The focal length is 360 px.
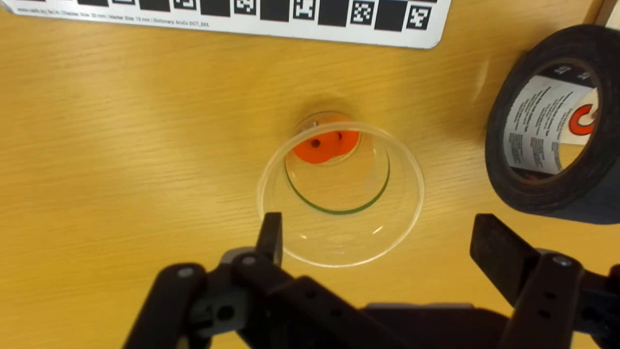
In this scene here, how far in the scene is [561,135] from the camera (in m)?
0.29

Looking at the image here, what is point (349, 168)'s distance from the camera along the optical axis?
31.4 cm

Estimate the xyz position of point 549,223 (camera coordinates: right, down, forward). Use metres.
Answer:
(0.238, 0.047, 0.356)

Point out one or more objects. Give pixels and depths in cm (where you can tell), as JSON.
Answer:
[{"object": "black tape roll", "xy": [504, 159], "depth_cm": 26.8}, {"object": "clear cup", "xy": [421, 186]}]

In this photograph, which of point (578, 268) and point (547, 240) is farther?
point (547, 240)

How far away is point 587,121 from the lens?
29.4 centimetres

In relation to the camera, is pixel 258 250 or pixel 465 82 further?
pixel 465 82

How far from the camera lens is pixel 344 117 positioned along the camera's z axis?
11.35 inches

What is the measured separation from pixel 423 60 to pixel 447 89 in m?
0.03

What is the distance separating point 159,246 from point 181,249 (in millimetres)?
21

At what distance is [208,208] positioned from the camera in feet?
1.08

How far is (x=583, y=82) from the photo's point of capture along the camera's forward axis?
25.1 cm

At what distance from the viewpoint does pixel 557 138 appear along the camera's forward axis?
0.916 feet

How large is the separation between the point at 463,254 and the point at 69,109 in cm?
38.5

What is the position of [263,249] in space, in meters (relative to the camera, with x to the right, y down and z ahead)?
(-0.017, 0.026, 0.125)

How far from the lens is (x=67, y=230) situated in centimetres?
33.5

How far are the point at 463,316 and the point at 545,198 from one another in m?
0.17

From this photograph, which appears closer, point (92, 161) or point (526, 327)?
point (526, 327)
